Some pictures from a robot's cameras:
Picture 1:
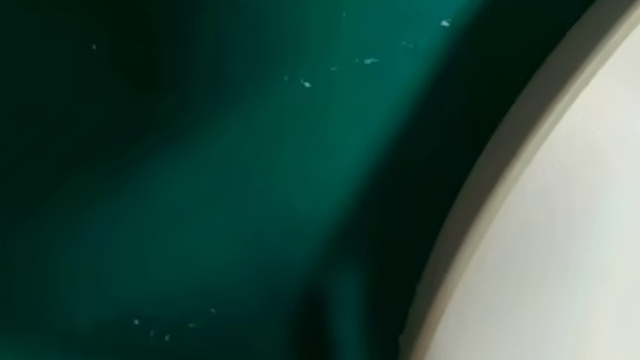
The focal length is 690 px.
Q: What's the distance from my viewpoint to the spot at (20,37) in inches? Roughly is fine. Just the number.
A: 3
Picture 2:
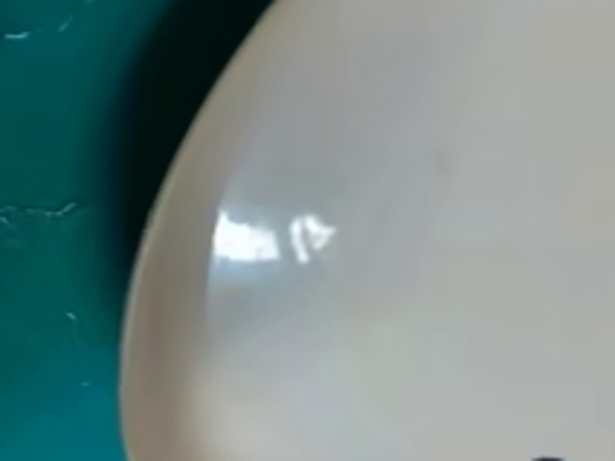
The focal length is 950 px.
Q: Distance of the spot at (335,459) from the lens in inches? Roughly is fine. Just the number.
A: 7
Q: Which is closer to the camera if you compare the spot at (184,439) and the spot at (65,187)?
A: spot at (65,187)
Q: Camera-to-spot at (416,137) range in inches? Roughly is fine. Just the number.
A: 6
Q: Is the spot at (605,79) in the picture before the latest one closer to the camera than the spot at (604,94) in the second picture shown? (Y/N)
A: Y.
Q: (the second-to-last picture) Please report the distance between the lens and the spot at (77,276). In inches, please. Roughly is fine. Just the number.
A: 3
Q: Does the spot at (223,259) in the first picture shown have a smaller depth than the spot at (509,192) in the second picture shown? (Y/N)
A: Y.
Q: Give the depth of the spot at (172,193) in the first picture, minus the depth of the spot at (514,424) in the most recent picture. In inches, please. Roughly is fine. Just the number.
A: -4
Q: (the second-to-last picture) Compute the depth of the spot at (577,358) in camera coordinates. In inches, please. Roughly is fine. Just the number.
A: 4
